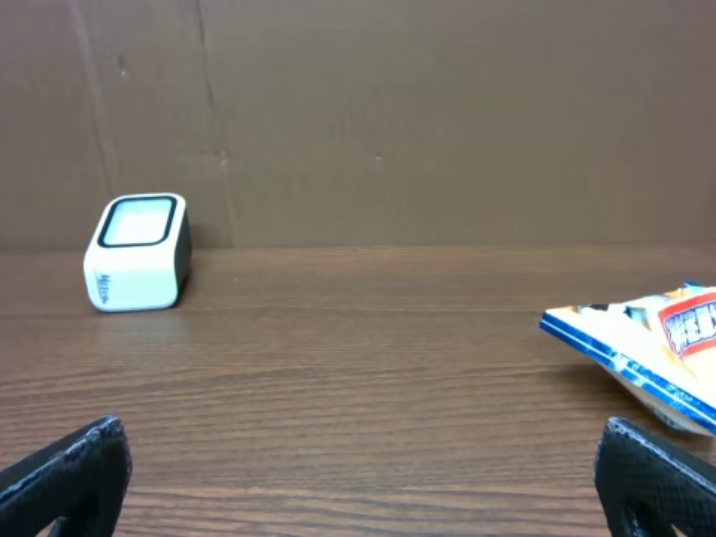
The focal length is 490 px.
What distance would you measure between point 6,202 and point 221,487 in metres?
0.55

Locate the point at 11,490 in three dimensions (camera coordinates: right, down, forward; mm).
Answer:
(-48, 30, 66)

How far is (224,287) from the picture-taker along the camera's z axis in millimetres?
547

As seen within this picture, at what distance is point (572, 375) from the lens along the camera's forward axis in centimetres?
39.2

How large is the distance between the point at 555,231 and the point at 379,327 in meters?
0.31

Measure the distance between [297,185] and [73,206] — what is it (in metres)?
0.30

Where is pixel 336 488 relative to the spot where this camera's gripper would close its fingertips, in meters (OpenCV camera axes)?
(-0.013, 0.102, 0.204)

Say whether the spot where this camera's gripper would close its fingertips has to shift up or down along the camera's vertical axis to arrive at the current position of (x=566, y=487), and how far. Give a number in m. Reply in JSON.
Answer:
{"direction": "down", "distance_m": 0.099}

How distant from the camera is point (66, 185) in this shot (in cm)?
62.1

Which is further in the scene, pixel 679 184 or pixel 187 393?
pixel 679 184

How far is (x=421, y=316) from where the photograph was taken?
0.48m

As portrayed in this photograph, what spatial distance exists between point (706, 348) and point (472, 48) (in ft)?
1.25

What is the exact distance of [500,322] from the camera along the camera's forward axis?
0.46 meters

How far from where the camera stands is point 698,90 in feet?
1.82

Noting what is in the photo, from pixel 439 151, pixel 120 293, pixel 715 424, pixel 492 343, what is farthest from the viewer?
pixel 439 151

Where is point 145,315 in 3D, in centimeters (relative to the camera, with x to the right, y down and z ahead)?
(-21.7, 4.8, 49.4)

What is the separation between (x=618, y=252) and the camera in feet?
1.96

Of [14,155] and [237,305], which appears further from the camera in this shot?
[14,155]

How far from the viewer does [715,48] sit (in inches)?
21.03

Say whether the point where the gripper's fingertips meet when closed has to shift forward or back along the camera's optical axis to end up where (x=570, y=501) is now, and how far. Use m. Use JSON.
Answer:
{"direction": "forward", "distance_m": 0.190}

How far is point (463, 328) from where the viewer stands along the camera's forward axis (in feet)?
1.50

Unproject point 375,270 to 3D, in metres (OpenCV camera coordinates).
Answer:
(0.021, 0.003, 0.572)

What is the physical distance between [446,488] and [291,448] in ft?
0.35

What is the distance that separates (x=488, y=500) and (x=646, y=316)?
17.7cm

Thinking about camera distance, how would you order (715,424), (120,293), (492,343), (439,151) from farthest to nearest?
(439,151) → (120,293) → (492,343) → (715,424)

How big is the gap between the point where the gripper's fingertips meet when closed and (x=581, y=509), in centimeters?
25.0

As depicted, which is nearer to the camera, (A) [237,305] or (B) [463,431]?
(B) [463,431]
